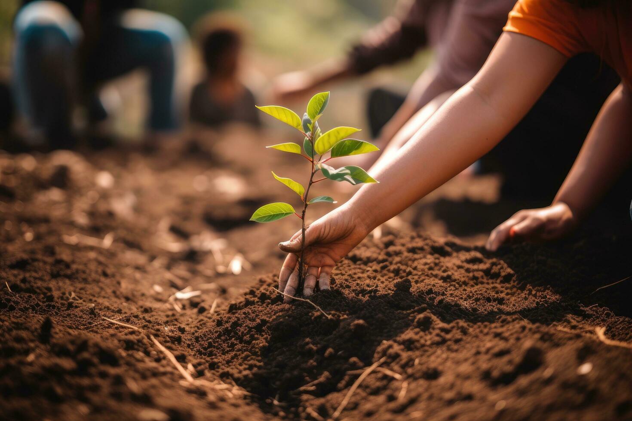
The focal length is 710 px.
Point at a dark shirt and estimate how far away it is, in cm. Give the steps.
Pixel: (221, 110)
Opposite edges: (190, 105), (258, 112)
Span in the image = √((258 - 190)² + (112 - 105)²) = 68 px
True span ≈ 31.0 cm
Depth = focal length · true span / span in the image = 710 · 31.0 / 68 = 323.7 cm
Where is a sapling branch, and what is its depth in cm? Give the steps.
Pixel: (311, 151)
Opposite edges: (282, 293), (328, 92)
Span in the image = √((328 - 282)² + (293 - 92)²) = 206 px
True span ≈ 31.5 cm
Depth = focal length · true span / span in the image = 710 · 31.5 / 206 = 108.6 cm
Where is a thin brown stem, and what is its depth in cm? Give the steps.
Pixel: (302, 228)
Opposite edges: (299, 290), (311, 134)
Span in the image = √((311 - 299)² + (290 - 134)²) = 156 px
True span ≈ 25.7 cm
Depth = focal length · true span / span in the image = 710 · 25.7 / 156 = 117.0 cm
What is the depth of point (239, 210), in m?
1.999
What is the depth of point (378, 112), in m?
2.696
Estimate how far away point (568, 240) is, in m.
1.372
